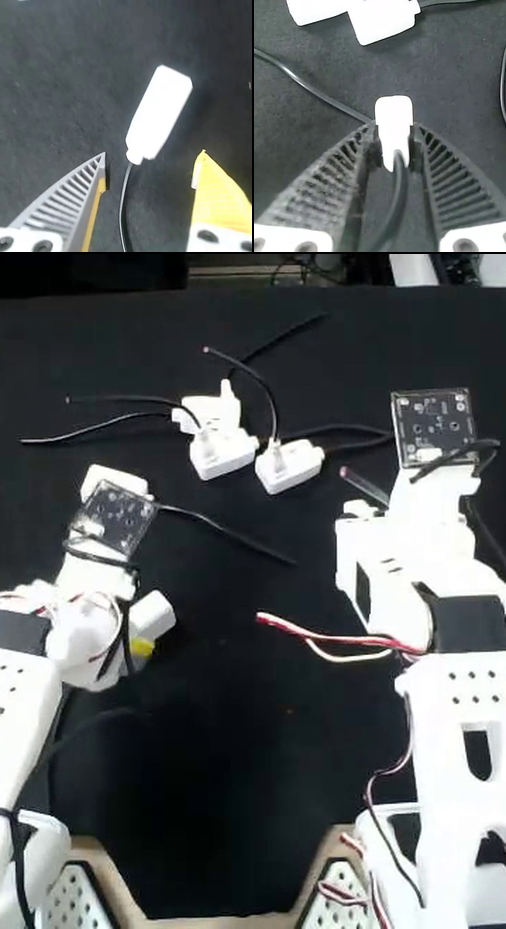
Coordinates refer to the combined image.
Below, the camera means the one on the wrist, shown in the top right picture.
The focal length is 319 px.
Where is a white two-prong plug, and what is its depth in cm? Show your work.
Location: (394, 118)
Edges: (378, 134), (409, 132)
Apparent size = √((409 - 378)² + (134 - 132)²) = 31 px
Actual size ≈ 1.2 cm
Depth = focal length · actual size / apparent size = 319 · 1.2 / 31 = 12.3 cm
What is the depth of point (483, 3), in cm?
27.4
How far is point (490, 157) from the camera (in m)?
0.235
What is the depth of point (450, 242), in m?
0.075
